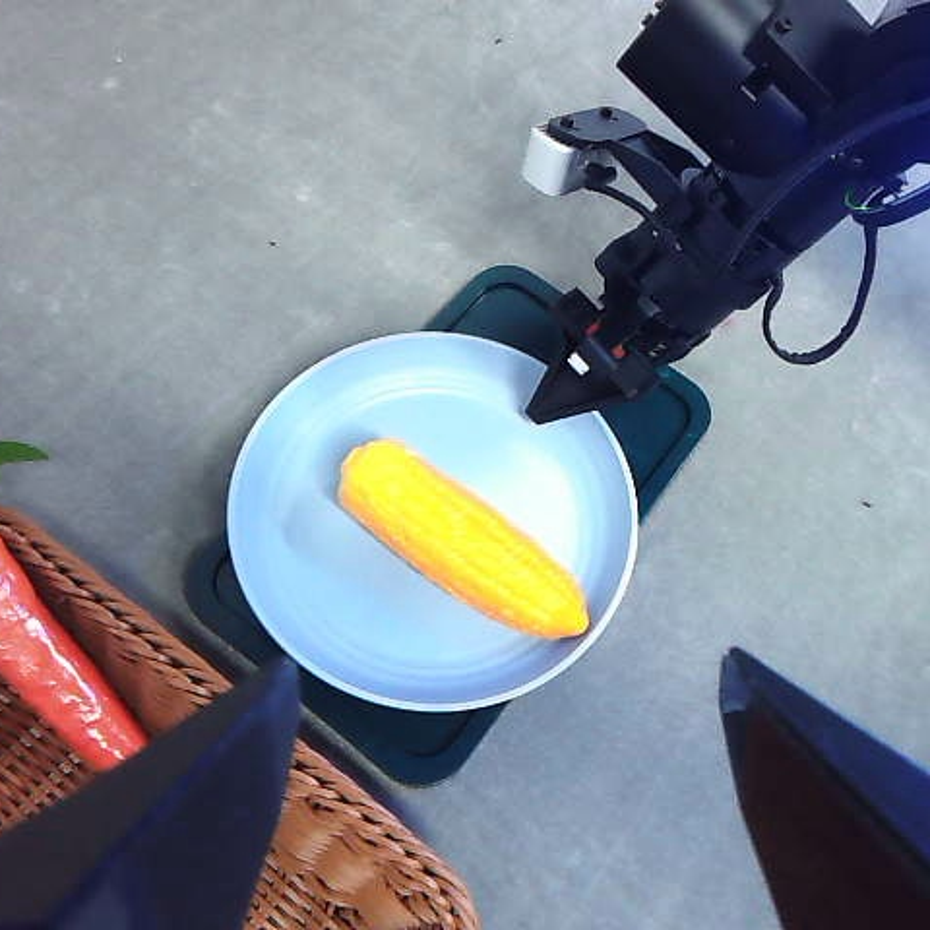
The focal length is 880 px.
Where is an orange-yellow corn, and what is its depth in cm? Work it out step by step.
Position in the image: (460, 535)
Edges: (348, 458), (580, 633)
Apparent size = sqrt((580 - 348)^2 + (633 - 458)^2) = 291 px
Real size: about 13.9 cm
Distance = focal length * real size / apparent size = 880 * 13.9 / 291 = 42.0 cm
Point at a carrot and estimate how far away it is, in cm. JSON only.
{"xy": [24, 640], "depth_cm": 35.8}
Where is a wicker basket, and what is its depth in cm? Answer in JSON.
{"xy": [343, 853], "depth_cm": 35.6}
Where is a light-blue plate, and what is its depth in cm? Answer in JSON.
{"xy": [326, 580], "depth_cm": 44.2}
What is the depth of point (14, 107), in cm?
55.1
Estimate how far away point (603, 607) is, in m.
0.43
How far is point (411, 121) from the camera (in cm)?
57.9
